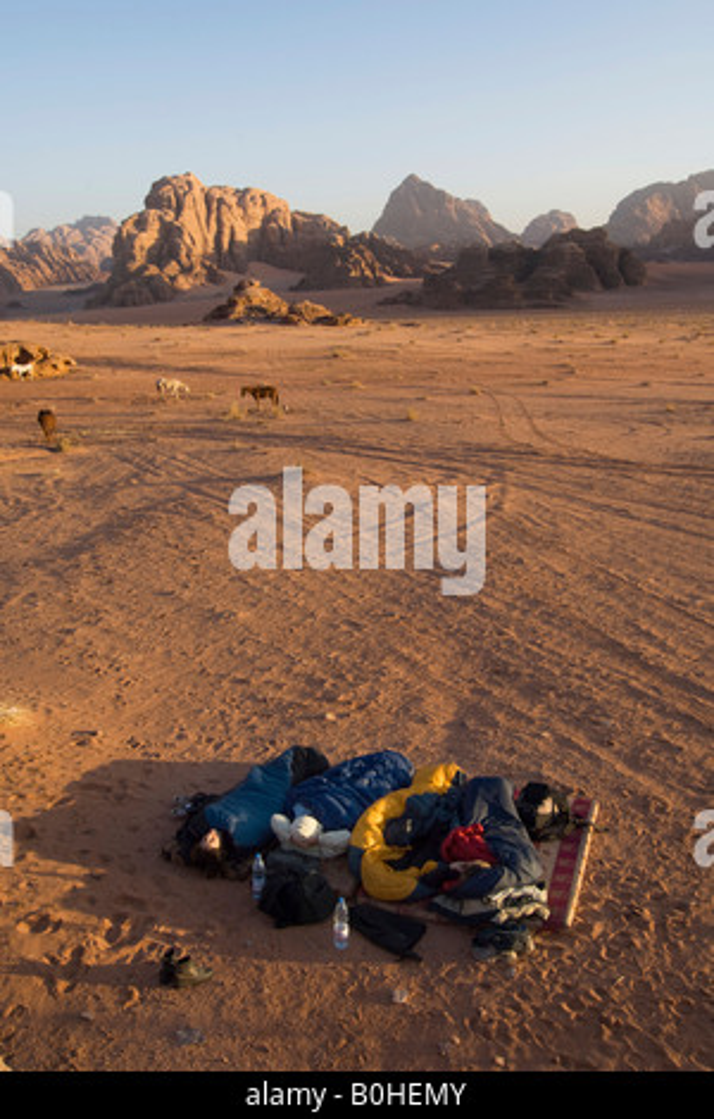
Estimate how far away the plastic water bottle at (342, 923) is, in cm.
445.3
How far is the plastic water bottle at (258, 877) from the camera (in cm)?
482.4
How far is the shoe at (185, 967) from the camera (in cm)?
420.1
